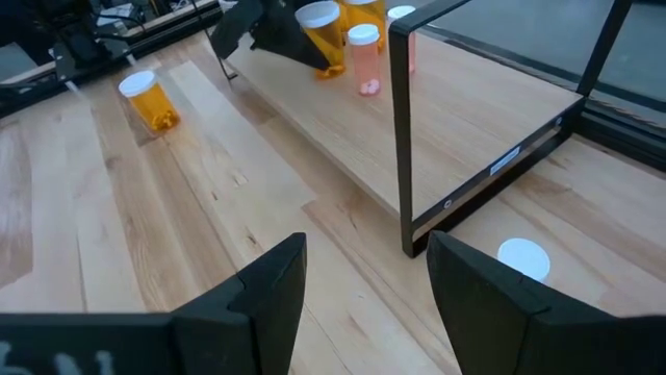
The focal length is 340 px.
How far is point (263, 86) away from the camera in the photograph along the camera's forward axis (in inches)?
15.27

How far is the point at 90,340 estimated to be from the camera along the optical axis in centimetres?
3.6

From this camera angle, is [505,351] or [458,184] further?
[458,184]

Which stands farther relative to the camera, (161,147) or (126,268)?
(161,147)

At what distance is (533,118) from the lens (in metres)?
0.28

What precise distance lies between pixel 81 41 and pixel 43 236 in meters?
0.39

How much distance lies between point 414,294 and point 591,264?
12.6cm

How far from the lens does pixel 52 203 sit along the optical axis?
390mm

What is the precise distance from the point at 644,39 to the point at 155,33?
2.35 meters

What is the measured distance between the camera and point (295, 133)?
39.6 centimetres

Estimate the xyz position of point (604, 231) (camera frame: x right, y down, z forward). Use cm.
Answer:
(20.0, 3.2, 25.1)

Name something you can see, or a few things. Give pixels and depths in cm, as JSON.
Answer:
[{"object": "white-capped bottle", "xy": [522, 258], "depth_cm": 18.6}]

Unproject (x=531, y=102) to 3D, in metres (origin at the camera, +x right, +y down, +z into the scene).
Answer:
(0.168, -0.075, 0.291)

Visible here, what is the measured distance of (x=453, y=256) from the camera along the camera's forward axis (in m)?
0.09

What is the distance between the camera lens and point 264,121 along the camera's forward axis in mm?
425

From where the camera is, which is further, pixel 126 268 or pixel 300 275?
pixel 126 268

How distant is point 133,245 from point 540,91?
0.40 m

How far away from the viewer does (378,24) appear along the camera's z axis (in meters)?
0.36
